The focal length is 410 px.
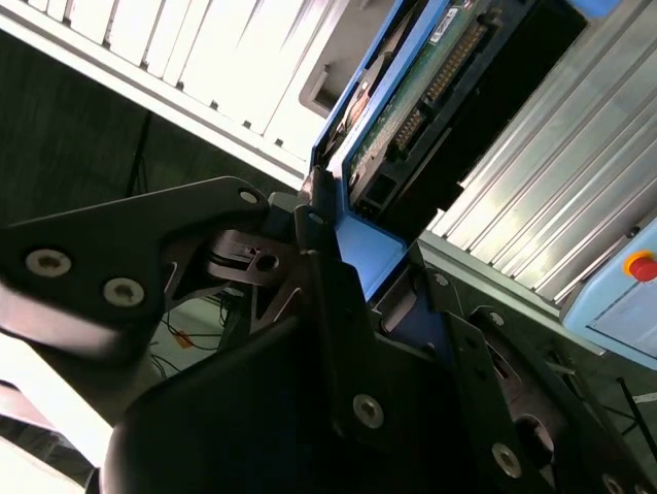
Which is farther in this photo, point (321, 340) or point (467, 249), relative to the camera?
point (467, 249)

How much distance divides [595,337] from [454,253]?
0.232 metres

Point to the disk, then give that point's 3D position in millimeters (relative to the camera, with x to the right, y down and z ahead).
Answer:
(411, 96), at (25, -46, 124)

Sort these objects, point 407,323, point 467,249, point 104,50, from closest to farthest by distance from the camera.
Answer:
1. point 407,323
2. point 104,50
3. point 467,249

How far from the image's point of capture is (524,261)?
53.8cm

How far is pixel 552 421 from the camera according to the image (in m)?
0.097

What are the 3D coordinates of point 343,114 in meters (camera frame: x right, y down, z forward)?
(0.008, -0.072, 0.223)

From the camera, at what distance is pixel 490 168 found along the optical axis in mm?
473

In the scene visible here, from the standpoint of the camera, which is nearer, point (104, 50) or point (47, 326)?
point (47, 326)

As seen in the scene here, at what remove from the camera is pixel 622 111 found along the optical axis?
0.438 metres

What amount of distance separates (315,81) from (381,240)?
1.097 feet

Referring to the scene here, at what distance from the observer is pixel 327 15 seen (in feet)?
1.294

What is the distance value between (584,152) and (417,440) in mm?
498

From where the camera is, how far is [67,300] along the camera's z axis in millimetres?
63

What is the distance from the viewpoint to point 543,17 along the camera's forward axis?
0.099 metres

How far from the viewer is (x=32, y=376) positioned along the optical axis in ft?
0.221

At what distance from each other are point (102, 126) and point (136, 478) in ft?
4.743

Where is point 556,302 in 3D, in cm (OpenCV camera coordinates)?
(32.1, 7.8, 57.1)
